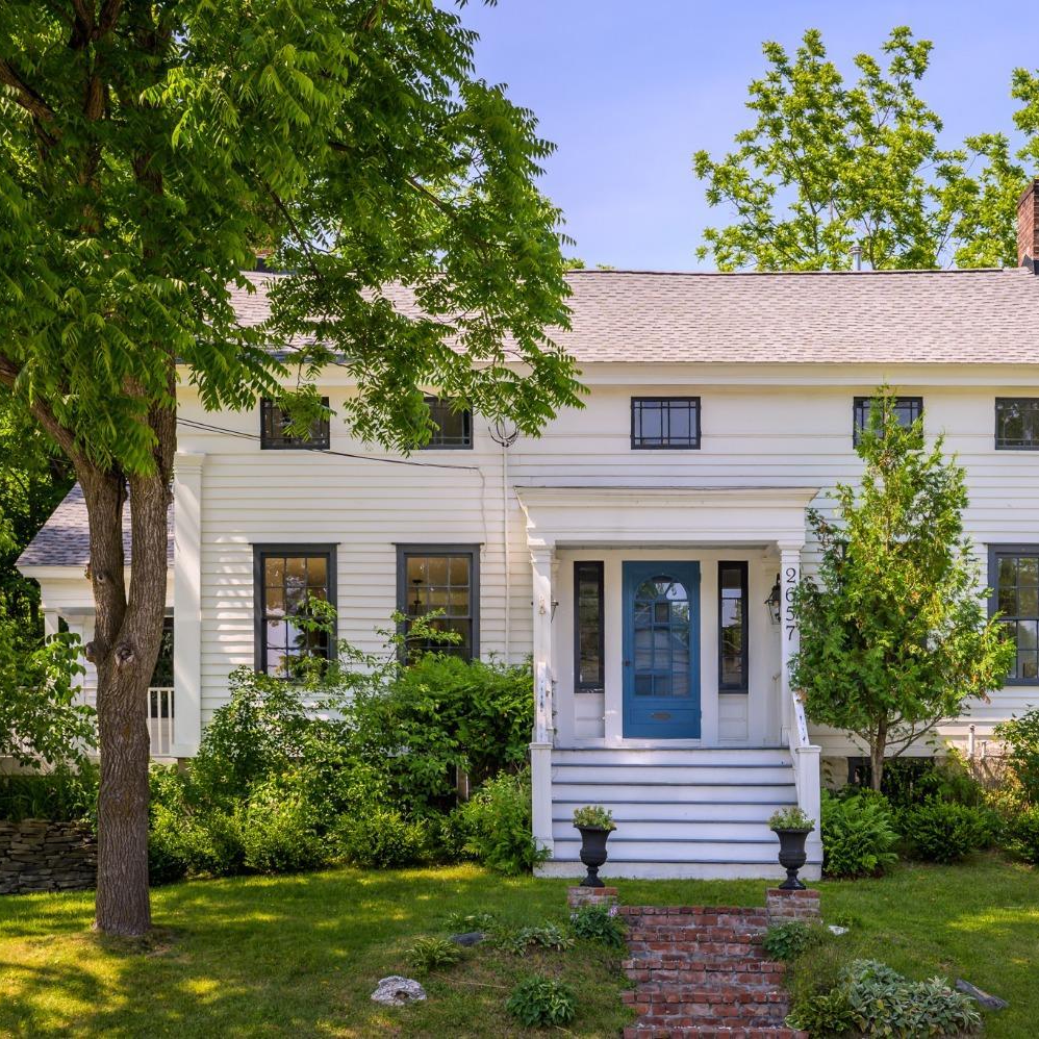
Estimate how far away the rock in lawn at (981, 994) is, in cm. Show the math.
Edge pixels: (954, 980), (1006, 1007)
True span ≈ 43.8 cm
Span in the image = √((1006 - 954)² + (1007 - 980)²) = 59 px
Focal length ≈ 1230 px
Depth = focal length × true span / span in the image = 1230 × 43.8 / 59 = 913.1 cm
